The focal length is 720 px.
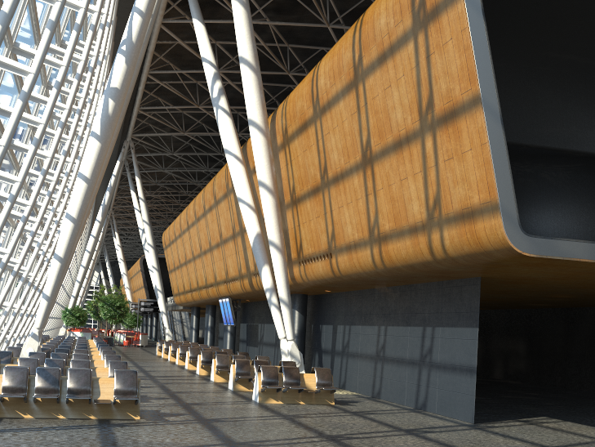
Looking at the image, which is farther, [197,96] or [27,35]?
[197,96]

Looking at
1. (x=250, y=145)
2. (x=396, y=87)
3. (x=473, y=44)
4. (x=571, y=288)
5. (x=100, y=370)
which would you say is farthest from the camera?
(x=250, y=145)

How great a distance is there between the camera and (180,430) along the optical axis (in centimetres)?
1151

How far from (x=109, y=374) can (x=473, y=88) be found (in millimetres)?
9538

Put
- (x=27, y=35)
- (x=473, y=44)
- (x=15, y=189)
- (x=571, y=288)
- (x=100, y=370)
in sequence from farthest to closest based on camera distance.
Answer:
(x=571, y=288) > (x=100, y=370) > (x=27, y=35) > (x=15, y=189) > (x=473, y=44)

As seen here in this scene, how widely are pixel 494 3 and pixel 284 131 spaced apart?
7039mm

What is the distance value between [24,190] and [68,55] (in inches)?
327

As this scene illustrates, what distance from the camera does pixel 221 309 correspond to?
34006 millimetres

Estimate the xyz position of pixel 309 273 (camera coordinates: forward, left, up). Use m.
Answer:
(20.12, -0.34, -1.39)

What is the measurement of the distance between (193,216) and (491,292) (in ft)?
64.9

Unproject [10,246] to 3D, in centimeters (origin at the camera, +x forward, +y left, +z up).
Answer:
(1511, 606, -47)

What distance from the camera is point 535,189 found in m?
20.7

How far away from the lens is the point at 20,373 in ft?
40.2

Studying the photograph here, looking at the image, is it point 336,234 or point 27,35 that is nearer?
point 27,35

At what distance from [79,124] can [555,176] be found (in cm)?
1366

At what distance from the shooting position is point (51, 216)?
20.6 meters

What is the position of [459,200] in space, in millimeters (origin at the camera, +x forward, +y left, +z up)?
(12057, -2661, 359)

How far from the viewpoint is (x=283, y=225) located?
2171 centimetres

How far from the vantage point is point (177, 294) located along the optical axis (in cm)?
4708

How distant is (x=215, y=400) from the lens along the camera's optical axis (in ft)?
54.1

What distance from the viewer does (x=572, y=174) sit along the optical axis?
21163mm

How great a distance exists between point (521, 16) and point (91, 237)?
40.5 meters

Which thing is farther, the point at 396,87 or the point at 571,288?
the point at 571,288
